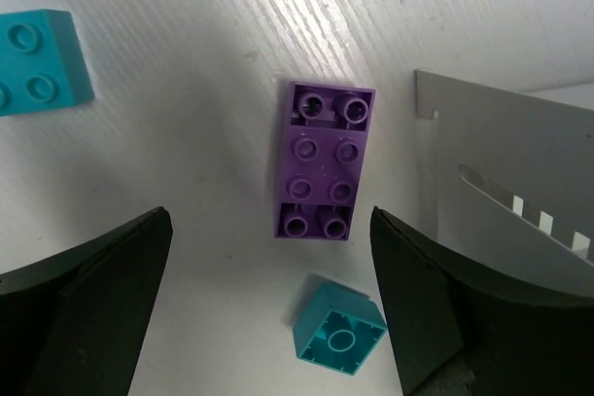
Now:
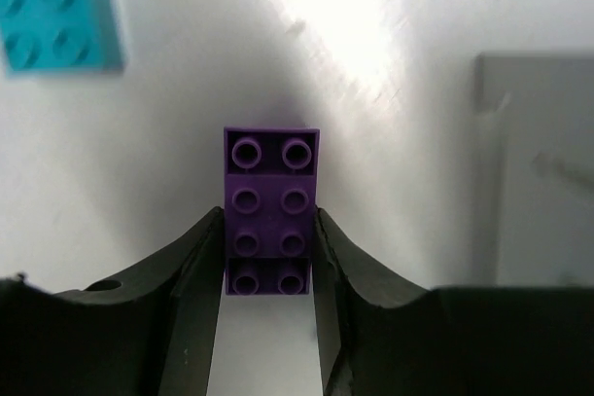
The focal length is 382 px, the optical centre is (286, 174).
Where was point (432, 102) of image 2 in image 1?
[378, 113]
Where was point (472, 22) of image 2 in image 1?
[409, 42]
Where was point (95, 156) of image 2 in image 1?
[71, 182]
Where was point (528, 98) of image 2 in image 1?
[455, 115]
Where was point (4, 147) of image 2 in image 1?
out of view
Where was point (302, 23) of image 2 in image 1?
[258, 50]
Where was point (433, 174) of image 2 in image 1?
[382, 175]
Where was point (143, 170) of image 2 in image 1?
[119, 191]
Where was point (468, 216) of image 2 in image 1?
[414, 208]
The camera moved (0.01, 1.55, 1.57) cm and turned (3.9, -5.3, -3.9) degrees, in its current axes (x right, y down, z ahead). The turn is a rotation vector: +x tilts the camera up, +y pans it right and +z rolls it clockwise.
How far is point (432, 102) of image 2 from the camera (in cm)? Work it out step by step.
Same point in image 1: (378, 113)
Lens distortion: small
With the camera's turn undone = (378, 113) rotated by (-3.9, 5.3, 3.9) degrees = (419, 146)
Disparity in y = 146 - 102 = 44 px
Pixels from centre = 146 - 174 = -28 px
Depth = (focal length × move down - pixels from centre × move ahead) / disparity = (382 × 1.55 - (-28) × 1.57) / 44 = (592.1 - (-43.96)) / 44 = 636.06 / 44 = 14.5 cm
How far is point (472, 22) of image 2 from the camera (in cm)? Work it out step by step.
Same point in image 1: (409, 42)
Lens distortion: small
With the camera's turn undone = (409, 42) rotated by (-3.9, 5.3, 3.9) degrees = (454, 76)
Disparity in y = 76 - 22 = 54 px
Pixels from centre = 76 - 174 = -98 px
Depth = (focal length × move down - pixels from centre × move ahead) / disparity = (382 × 1.55 - (-98) × 1.57) / 54 = (592.1 - (-153.86)) / 54 = 745.96 / 54 = 13.8 cm
